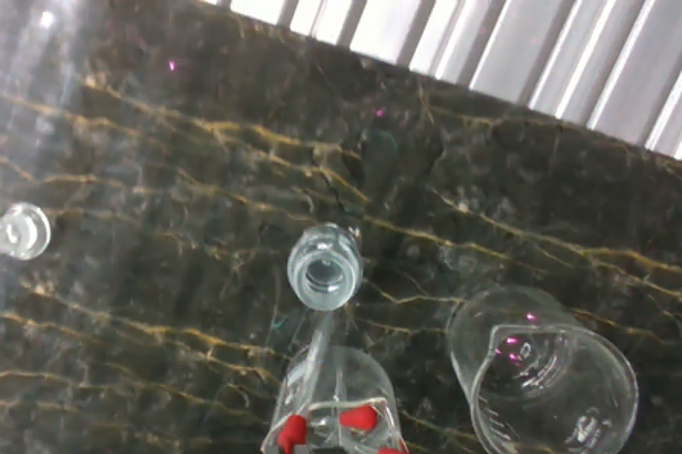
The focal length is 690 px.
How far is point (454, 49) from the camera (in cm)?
42.7
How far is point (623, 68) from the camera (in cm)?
42.3
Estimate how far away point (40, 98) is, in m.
0.450
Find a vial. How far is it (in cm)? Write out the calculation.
Location: (326, 257)
Edge pixels: (288, 266), (361, 266)
Apparent span = 361 − 288 = 73 px
True span ≈ 4.2 cm
Distance from the camera = focal length × true span / apparent span = 690 × 4.2 / 73 = 39.7 cm
